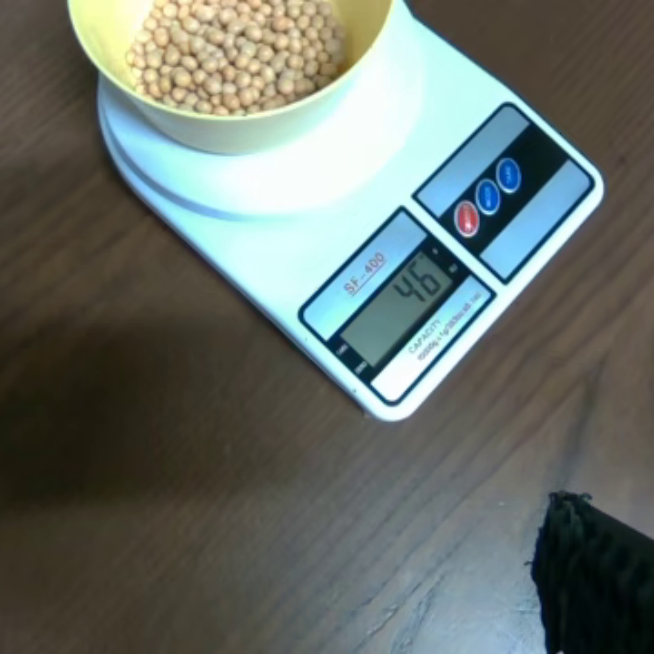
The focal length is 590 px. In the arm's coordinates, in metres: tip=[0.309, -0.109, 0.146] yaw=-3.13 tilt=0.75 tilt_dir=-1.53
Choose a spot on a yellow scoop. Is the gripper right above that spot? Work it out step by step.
Yellow scoop: at (237, 138)
Where the gripper would land: (272, 519)
Gap right in the picture ~ -0.012 m
Gap up in the picture ~ 0.133 m
Picture right, in the arm's axes = (cos(yaw), sin(yaw)) = (cos(-3.13), sin(-3.13)) = (-1.000, -0.012)
Picture up, in the arm's axes = (-sin(yaw), cos(yaw)) = (0.012, -1.000)
Move = gap right * picture right + gap up * picture up = -0.012 * (-1.000, -0.012) + 0.133 * (0.012, -1.000) = (0.014, -0.133) m
New position = tip + move = (0.309, -0.109) + (0.014, -0.133) = (0.323, -0.242) m
Length of the move = sqrt(0.014**2 + (-0.133)**2) = 0.134 m
Lined up (within 0.02 m)? 0.134 >= 0.02, so no
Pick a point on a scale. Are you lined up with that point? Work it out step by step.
Scale: at (382, 227)
Where the gripper would land: (272, 519)
Gap right in the picture ~ 0.046 m
Gap up in the picture ~ 0.118 m
Picture right, in the arm's axes = (cos(yaw), sin(yaw)) = (cos(-3.13), sin(-3.13)) = (-1.000, -0.012)
Picture up, in the arm's axes = (-sin(yaw), cos(yaw)) = (0.012, -1.000)
Move = gap right * picture right + gap up * picture up = 0.046 * (-1.000, -0.012) + 0.118 * (0.012, -1.000) = (-0.045, -0.119) m
New position = tip + move = (0.309, -0.109) + (-0.045, -0.119) = (0.264, -0.228) m
Length of the move = sqrt((-0.045)**2 + (-0.119)**2) = 0.127 m
Lined up (within 0.02 m)? 0.127 >= 0.02, so no
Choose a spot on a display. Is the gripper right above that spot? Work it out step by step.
Display: at (415, 289)
Where the gripper would land: (272, 519)
Gap right in the picture ~ 0.060 m
Gap up in the picture ~ 0.092 m
Picture right, in the arm's axes = (cos(yaw), sin(yaw)) = (cos(-3.13), sin(-3.13)) = (-1.000, -0.012)
Picture up, in the arm's axes = (-sin(yaw), cos(yaw)) = (0.012, -1.000)
Move = gap right * picture right + gap up * picture up = 0.060 * (-1.000, -0.012) + 0.092 * (0.012, -1.000) = (-0.059, -0.093) m
New position = tip + move = (0.309, -0.109) + (-0.059, -0.093) = (0.250, -0.202) m
Length of the move = sqrt((-0.059)**2 + (-0.093)**2) = 0.110 m
Lined up (within 0.02 m)? 0.110 >= 0.02, so no
